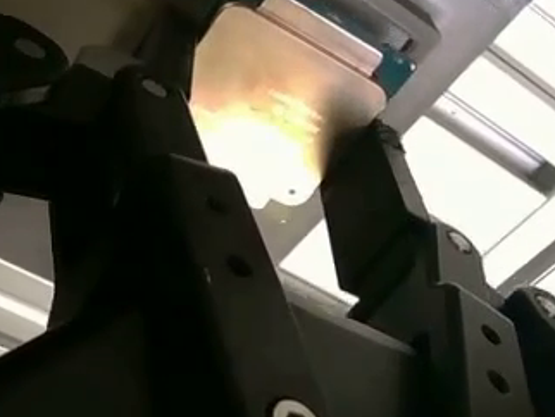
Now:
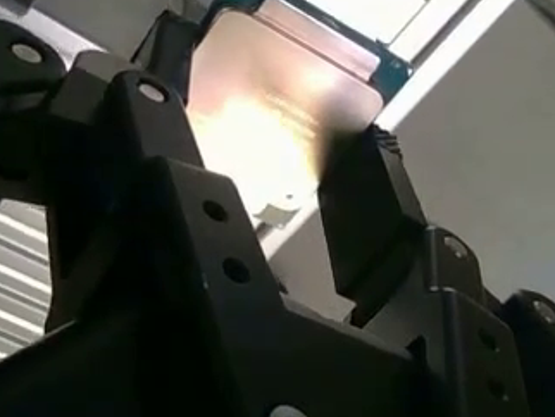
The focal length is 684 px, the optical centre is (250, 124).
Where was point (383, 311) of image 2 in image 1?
on the gripper
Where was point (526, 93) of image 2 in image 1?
hidden
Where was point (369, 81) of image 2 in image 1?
moved
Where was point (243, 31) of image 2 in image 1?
moved
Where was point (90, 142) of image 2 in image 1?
on the gripper
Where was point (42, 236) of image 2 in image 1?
out of view
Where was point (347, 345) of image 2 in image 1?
on the gripper
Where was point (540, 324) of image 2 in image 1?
on the gripper
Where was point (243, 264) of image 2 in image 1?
on the gripper
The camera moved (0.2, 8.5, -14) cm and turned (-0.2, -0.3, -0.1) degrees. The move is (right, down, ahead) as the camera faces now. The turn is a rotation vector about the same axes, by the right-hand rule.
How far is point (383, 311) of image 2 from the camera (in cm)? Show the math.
Same point in image 1: it moves with the camera, so can't triangulate
Estimated depth ~ 11.5 cm
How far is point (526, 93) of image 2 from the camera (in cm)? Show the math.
Same point in image 1: hidden, so can't triangulate
Estimated depth ~ 134.0 cm
